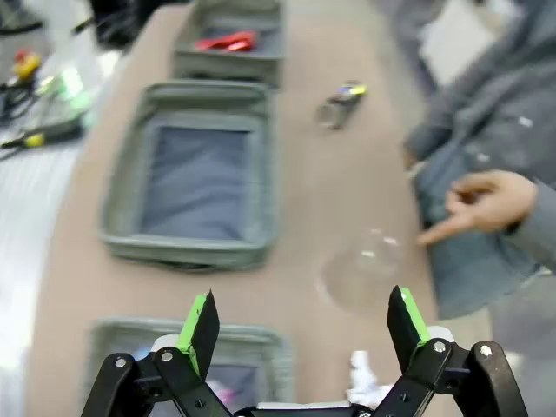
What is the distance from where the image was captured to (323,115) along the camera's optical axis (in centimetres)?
57.6

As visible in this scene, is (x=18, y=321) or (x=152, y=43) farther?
(x=152, y=43)

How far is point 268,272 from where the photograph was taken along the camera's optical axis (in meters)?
0.430

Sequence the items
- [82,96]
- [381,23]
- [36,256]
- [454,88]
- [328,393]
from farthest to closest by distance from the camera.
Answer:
1. [381,23]
2. [82,96]
3. [454,88]
4. [36,256]
5. [328,393]

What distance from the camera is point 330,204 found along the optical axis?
50.3 cm

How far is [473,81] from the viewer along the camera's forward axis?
0.503 metres

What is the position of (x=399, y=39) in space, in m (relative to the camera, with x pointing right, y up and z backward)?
(1.156, 1.676, -2.549)

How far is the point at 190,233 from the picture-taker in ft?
1.418

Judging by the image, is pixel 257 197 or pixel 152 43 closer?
pixel 257 197

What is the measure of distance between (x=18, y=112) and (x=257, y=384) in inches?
35.17

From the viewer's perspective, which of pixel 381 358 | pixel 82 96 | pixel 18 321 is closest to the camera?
pixel 381 358

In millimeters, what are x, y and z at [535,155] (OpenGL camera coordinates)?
(362, 86, -336)

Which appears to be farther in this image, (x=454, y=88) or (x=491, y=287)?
(x=454, y=88)

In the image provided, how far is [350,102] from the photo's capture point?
58.2cm

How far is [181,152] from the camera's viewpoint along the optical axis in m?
0.498

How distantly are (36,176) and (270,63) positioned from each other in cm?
58.2

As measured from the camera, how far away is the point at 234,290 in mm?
410

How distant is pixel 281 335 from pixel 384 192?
0.326m

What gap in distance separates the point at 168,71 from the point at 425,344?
2.208 ft

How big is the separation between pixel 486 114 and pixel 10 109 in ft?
3.687

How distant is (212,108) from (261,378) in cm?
42.7

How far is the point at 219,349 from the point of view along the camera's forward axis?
1.171 feet

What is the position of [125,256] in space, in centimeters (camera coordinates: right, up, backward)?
(-19.7, -5.2, -38.2)
